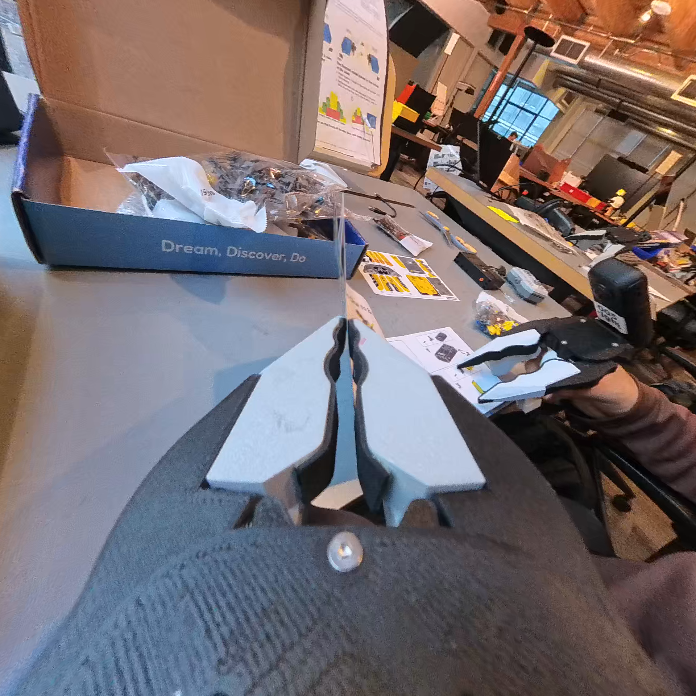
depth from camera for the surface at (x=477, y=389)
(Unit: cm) 35.5 cm.
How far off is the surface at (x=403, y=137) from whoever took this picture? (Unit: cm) 207.6 cm.
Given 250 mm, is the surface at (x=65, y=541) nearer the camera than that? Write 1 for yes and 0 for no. 1
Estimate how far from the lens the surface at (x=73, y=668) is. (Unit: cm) 4.0 cm.
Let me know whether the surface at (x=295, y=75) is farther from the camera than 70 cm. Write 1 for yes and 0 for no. 0
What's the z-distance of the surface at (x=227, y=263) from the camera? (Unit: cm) 31.4 cm.
